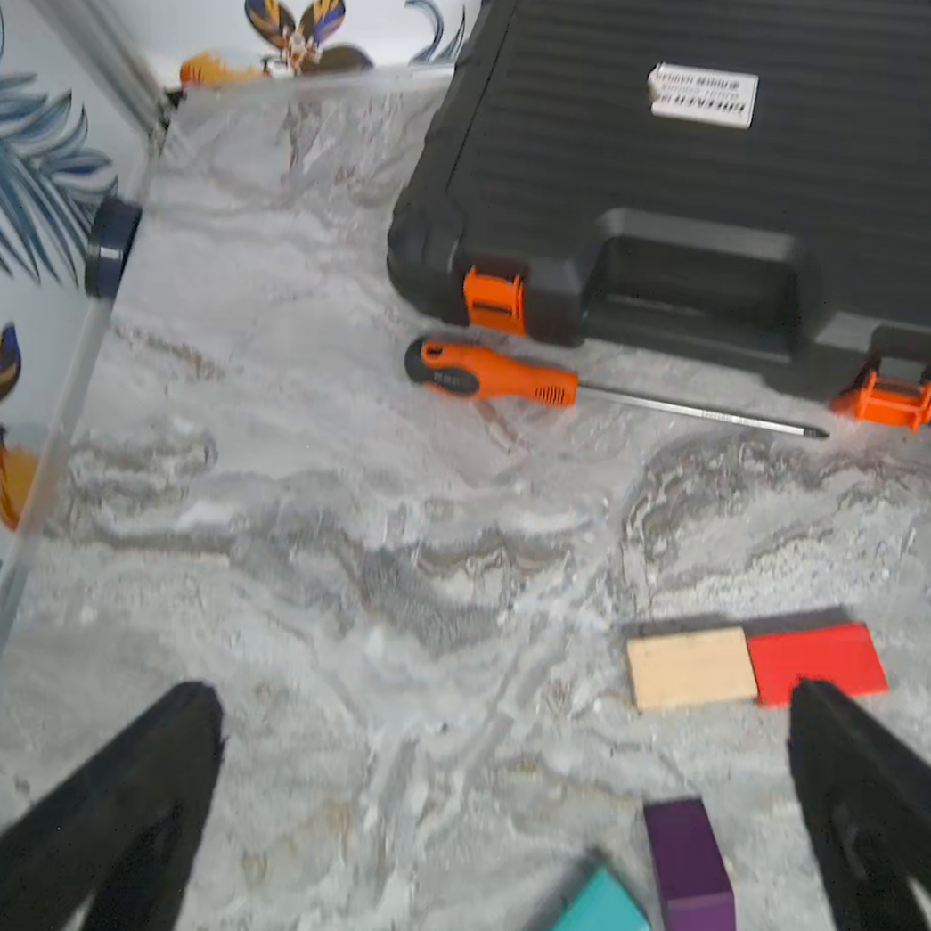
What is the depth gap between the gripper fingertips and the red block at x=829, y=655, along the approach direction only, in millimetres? The approach-axis offset between the TCP and the red block at x=829, y=655 is 142 millimetres.
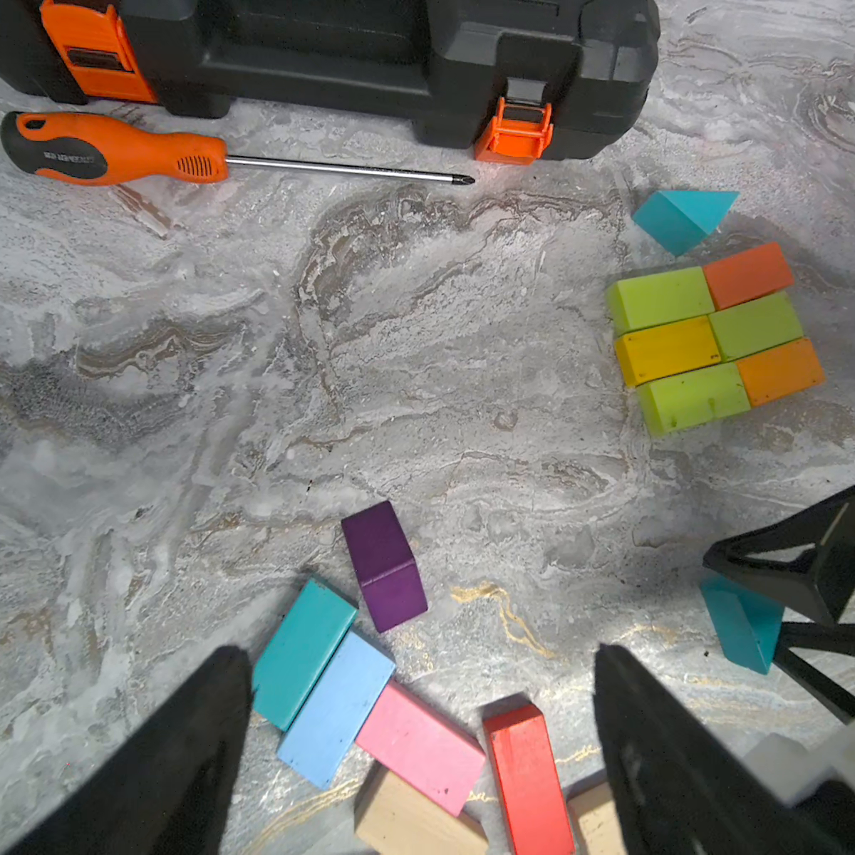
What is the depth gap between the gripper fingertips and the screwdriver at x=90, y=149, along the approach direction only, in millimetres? The approach-axis offset between the TCP and the screwdriver at x=90, y=149 is 219 millimetres.
